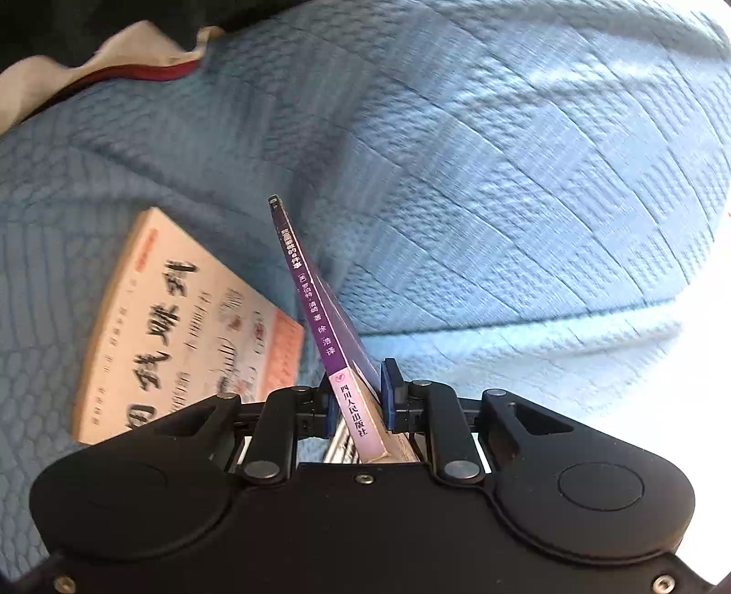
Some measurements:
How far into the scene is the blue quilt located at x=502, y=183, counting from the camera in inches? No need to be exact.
10
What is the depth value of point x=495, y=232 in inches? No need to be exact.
11
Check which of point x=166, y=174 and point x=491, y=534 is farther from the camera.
point x=166, y=174
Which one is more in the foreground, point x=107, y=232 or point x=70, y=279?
point x=70, y=279
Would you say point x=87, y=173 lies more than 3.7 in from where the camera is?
Yes
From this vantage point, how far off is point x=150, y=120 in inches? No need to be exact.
7
